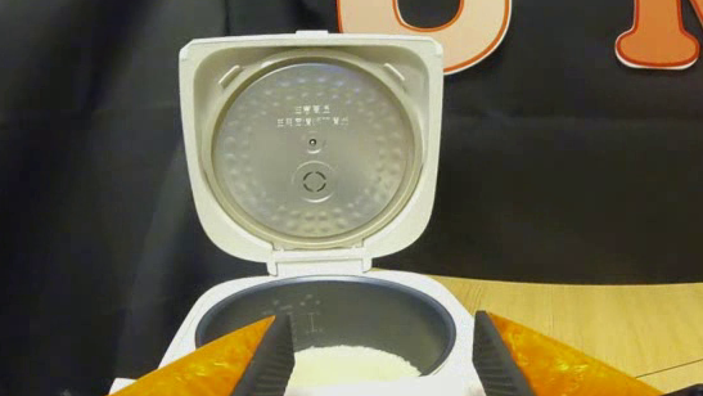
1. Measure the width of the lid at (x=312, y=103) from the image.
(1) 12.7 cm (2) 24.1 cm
2
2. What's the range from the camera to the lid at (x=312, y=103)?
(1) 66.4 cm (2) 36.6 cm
2
